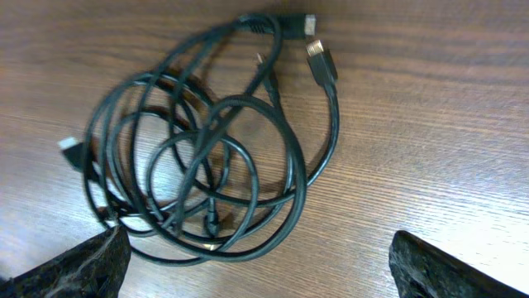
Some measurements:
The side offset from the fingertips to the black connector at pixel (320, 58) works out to 3.7cm right.
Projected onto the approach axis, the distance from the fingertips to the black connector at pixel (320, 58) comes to 10.9cm.
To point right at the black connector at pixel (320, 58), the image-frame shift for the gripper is up.
